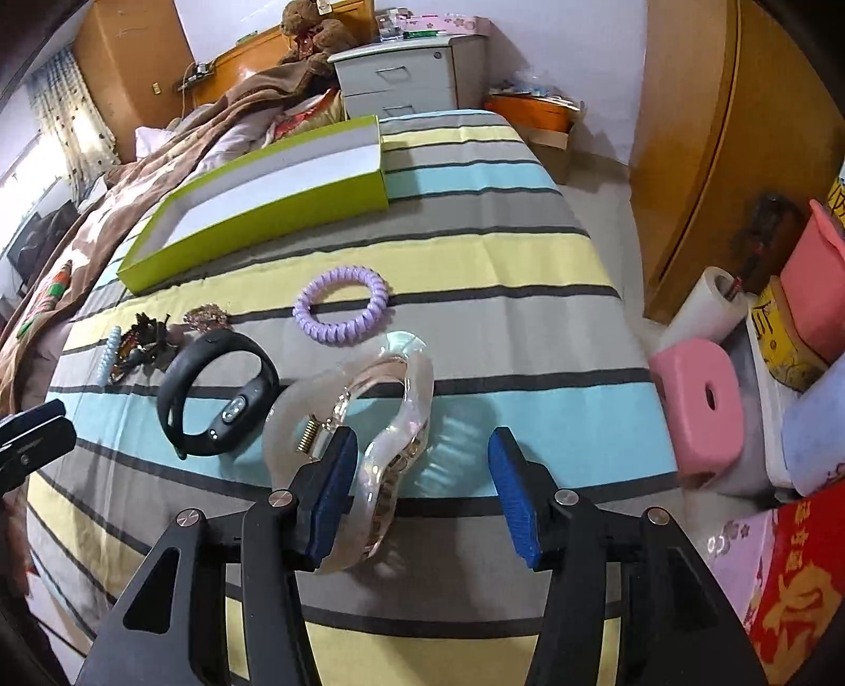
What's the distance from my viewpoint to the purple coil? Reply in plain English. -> I'd say 15.8 cm.
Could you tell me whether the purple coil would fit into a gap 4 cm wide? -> no
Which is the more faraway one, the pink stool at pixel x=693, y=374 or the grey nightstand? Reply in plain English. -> It's the grey nightstand.
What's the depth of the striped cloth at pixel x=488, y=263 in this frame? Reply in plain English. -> Roughly 17.6 cm from the viewpoint.
